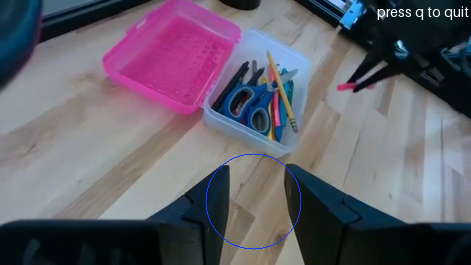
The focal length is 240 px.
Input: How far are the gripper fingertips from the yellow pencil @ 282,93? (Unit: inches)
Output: 10.9 inches.
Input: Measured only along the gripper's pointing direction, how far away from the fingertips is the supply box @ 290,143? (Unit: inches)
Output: 7.8 inches.
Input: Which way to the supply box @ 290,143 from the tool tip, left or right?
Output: Right.
